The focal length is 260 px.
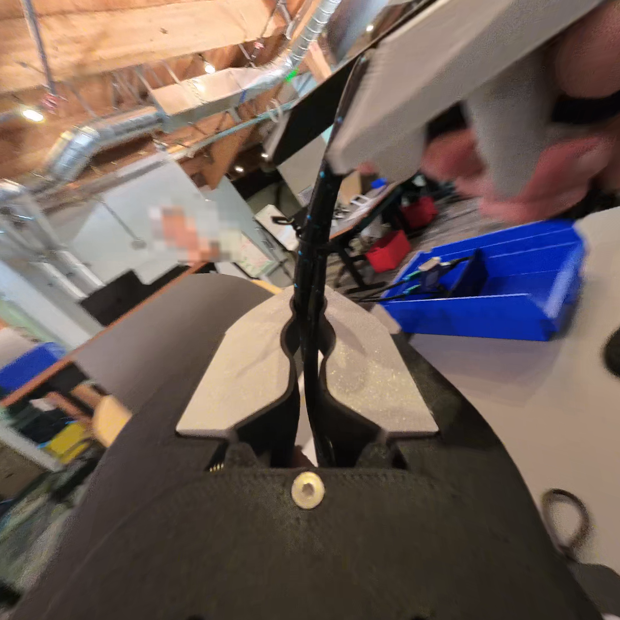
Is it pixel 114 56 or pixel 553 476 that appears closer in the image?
pixel 553 476

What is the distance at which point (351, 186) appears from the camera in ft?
8.77

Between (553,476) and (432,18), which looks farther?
(553,476)

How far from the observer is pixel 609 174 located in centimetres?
10.5

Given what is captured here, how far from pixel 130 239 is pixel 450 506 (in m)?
4.85

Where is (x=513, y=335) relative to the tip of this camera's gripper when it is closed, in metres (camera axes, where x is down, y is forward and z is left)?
(0.051, 0.277, -0.328)

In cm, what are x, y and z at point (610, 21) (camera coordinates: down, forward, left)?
(-7.2, 6.5, -7.5)

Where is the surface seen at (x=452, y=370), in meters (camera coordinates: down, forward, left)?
(0.104, 0.451, -0.247)

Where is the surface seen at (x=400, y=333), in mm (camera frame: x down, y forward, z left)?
(56, 620, -216)

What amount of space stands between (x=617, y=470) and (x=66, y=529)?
4.16m

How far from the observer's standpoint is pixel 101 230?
3.72m

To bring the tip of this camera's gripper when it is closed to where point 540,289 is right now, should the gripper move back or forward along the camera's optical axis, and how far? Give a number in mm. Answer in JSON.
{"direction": "forward", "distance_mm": 329}

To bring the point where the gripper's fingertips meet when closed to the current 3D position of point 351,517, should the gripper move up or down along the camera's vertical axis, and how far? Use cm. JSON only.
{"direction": "down", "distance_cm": 4.7}

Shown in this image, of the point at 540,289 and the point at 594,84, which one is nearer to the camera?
the point at 594,84

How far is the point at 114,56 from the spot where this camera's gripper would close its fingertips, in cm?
366.1

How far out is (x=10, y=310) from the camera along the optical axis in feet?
9.83

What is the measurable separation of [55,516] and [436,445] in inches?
189.60

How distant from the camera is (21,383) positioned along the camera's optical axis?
1124 millimetres

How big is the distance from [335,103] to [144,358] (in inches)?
17.39

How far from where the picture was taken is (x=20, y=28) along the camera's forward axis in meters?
2.02

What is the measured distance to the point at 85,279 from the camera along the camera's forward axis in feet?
11.38

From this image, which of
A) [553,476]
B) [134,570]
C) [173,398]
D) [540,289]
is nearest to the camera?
[134,570]

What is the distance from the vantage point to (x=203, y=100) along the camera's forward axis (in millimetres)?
3009

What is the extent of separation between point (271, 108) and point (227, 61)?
1.14m

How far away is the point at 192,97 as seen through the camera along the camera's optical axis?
2.94m

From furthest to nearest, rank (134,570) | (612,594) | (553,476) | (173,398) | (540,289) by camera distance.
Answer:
(540,289) → (553,476) → (612,594) → (173,398) → (134,570)

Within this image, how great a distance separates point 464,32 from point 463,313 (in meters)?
0.46
